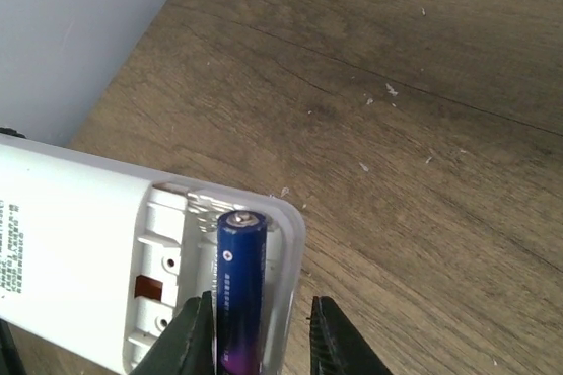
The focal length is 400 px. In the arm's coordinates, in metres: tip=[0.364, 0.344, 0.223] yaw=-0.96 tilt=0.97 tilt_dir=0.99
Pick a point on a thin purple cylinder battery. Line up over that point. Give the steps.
Thin purple cylinder battery: at (240, 228)
Where the gripper would land: (278, 321)
Error right in the image ≈ 0.003 m
Error up in the image ≈ 0.016 m
Image right, in the arm's axes = (cos(yaw), sin(yaw)) = (cos(-0.96), sin(-0.96)) = (0.574, -0.819)
Image up, in the arm's axes = (-sin(yaw), cos(yaw)) = (0.819, 0.574)
Move = error right × image right + error up × image up = 0.003 × (0.574, -0.819) + 0.016 × (0.819, 0.574) = (0.015, 0.007) m
Goal = tip + move = (0.364, 0.344) + (0.015, 0.007) = (0.379, 0.351) m
Length of the move = √(0.015² + 0.007²) = 0.017 m
Lined up before moving (within 0.02 m)? 0.017 < 0.02, so yes
